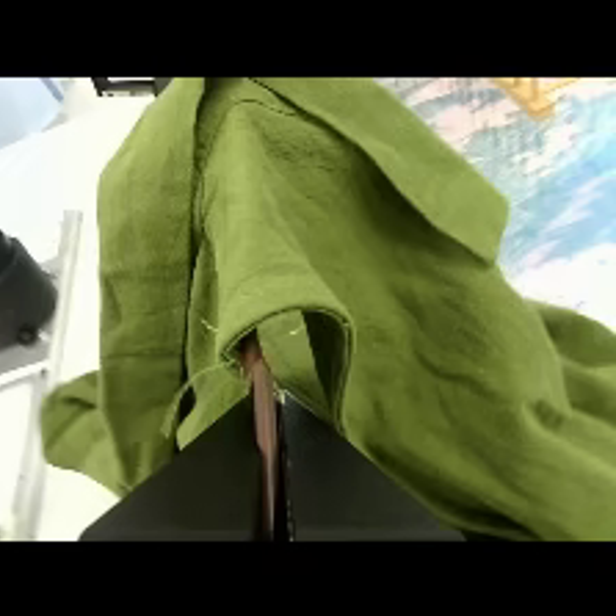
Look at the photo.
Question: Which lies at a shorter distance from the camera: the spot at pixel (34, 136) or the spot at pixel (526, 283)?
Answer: the spot at pixel (526, 283)

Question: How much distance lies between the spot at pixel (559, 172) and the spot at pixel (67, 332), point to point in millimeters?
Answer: ~499 mm

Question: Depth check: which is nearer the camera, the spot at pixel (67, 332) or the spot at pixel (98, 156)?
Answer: the spot at pixel (67, 332)

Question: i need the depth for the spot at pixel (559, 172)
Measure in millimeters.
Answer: ~587 mm

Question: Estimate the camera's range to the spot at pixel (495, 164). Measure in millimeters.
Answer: ~625 mm

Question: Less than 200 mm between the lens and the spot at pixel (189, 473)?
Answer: yes

